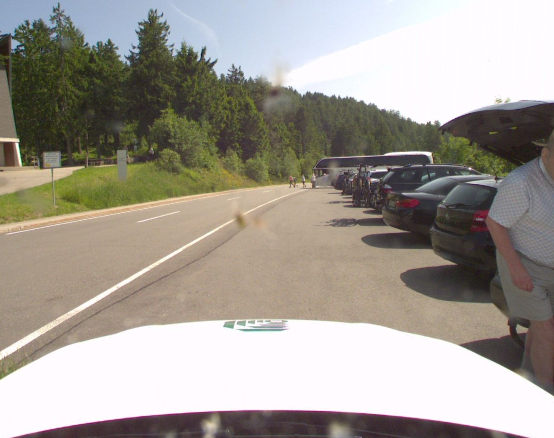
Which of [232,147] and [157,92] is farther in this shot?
[232,147]

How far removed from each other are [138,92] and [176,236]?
50598 mm

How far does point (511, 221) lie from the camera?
103 inches

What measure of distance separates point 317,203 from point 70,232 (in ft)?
36.5

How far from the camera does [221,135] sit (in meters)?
74.1

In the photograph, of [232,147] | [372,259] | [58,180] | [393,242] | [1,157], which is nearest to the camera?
[372,259]

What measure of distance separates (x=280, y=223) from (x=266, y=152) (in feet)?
202

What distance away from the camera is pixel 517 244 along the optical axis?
8.52 feet

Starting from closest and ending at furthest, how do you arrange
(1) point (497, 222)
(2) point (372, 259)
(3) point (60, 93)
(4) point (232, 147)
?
(1) point (497, 222), (2) point (372, 259), (3) point (60, 93), (4) point (232, 147)

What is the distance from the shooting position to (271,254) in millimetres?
7528

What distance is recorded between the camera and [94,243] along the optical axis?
9.38 meters

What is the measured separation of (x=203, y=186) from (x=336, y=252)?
33485mm

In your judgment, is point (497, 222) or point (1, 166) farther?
point (1, 166)

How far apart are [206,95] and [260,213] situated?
4121 centimetres

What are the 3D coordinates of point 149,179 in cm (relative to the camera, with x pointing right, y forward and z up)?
(-1070, 3198, 324)

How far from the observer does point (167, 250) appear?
8038 millimetres

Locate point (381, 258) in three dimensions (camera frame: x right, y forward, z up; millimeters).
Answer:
(1722, 7016, -636)

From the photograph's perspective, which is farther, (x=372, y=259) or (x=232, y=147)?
(x=232, y=147)

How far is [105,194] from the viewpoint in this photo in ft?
75.4

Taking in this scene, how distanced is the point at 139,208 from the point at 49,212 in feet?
15.8

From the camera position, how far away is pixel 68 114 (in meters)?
50.3

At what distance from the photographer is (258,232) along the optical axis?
10182 millimetres

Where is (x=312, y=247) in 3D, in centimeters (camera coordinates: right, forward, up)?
(65, 808, -52)
